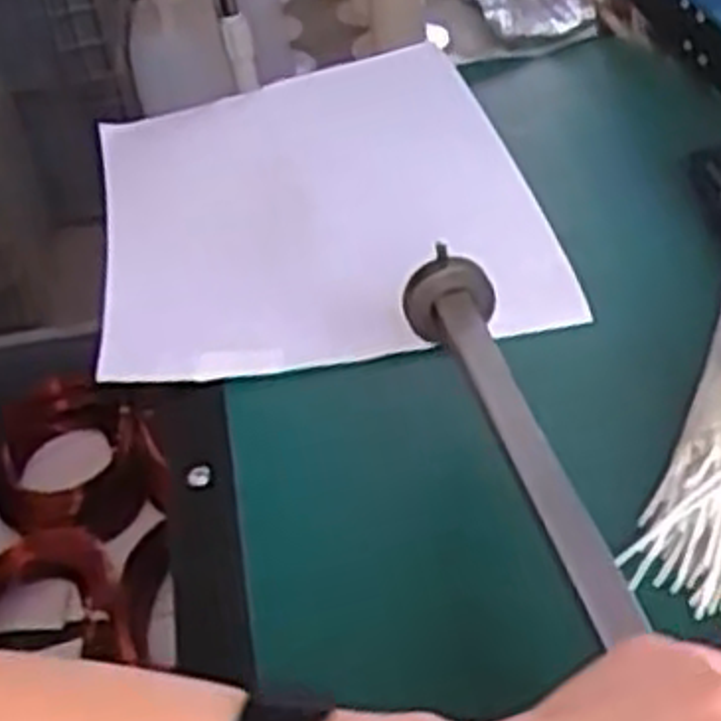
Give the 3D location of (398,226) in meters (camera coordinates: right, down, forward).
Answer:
(0.025, -0.087, 0.795)

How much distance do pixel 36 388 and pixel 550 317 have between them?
651 millimetres

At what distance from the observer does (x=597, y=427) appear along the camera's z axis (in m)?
1.018

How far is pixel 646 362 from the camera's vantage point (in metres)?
0.990

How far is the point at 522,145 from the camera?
92.5 centimetres

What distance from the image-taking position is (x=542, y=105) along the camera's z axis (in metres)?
0.919

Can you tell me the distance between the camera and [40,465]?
1.148 meters

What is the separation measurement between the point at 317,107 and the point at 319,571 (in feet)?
1.161

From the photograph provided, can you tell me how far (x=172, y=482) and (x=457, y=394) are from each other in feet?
1.499

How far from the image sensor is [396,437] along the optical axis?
65.6 centimetres

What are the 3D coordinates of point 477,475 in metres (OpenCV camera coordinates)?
(0.062, 0.059, 0.660)

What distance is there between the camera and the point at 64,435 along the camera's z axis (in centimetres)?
115.8

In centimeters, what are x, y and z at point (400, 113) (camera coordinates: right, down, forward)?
(2.8, -17.2, 85.8)

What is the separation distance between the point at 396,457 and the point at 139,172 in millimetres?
339

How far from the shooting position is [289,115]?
89.0 centimetres

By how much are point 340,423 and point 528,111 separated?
14.64 inches

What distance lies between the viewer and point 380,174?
829 millimetres
